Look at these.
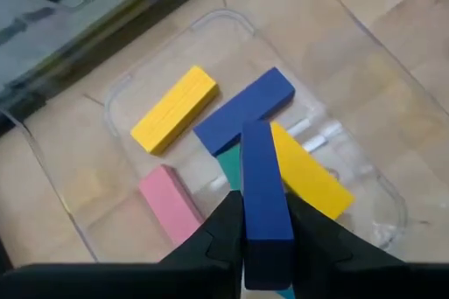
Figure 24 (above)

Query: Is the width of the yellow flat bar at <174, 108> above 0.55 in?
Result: yes
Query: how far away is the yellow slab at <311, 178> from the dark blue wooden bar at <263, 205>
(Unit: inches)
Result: about 4.2 in
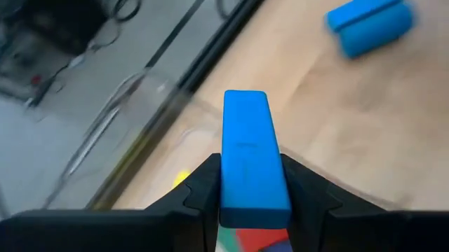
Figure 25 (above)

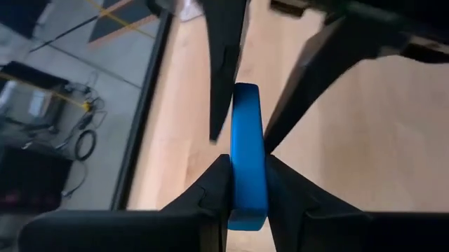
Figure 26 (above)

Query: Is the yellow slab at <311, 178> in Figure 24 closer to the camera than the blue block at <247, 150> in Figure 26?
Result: no
